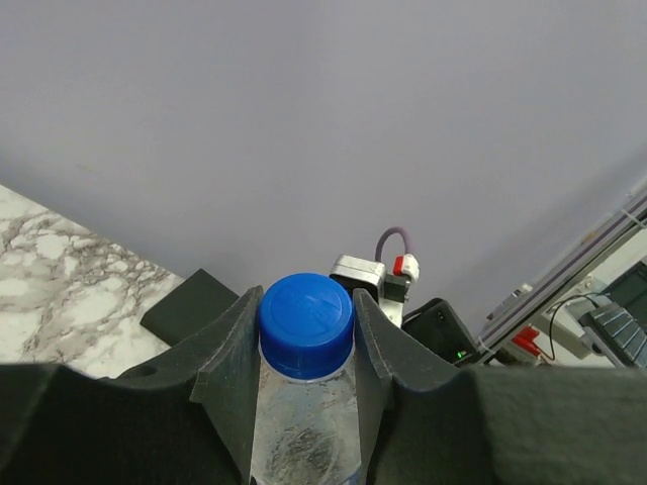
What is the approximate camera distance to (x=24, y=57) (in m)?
0.563

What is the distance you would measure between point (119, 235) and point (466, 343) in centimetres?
59.6

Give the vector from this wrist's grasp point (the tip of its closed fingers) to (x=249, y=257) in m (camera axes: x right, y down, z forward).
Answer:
(-0.133, -0.001, 0.567)

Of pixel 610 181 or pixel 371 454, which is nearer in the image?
pixel 371 454

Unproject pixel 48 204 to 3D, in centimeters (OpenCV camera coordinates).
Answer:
(-46.0, -7.1, 64.6)

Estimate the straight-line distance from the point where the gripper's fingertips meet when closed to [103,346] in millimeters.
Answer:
477

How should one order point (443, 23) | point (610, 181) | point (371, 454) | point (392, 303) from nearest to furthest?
point (371, 454) < point (392, 303) < point (443, 23) < point (610, 181)

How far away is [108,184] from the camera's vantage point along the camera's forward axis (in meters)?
0.655

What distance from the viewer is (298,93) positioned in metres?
0.577

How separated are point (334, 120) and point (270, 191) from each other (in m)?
0.155

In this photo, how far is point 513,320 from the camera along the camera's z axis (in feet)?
2.417

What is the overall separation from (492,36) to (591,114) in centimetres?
19.4

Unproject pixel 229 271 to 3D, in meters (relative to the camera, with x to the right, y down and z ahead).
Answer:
(-0.179, 0.044, 0.731)

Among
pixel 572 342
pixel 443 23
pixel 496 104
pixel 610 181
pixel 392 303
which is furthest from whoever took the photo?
pixel 572 342

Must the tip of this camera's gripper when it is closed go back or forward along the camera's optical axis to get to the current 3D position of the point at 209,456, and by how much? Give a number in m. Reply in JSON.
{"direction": "back", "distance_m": 0.069}

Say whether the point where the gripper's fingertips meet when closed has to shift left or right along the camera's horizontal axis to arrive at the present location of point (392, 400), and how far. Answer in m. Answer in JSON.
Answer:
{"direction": "right", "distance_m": 0.018}

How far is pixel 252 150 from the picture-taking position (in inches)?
24.44

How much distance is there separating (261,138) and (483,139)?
1.117 ft

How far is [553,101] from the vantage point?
1.868 ft

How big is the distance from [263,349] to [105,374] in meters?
0.459

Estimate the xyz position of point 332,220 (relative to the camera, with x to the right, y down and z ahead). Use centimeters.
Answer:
(0.9, -4.5, 67.7)

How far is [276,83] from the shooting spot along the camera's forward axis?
1.873ft

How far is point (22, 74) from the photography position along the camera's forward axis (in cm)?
57.4

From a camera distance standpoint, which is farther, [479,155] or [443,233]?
[443,233]

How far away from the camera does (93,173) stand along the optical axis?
64.6cm

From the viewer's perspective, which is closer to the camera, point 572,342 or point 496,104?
point 496,104

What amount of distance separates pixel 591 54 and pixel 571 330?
458 millimetres
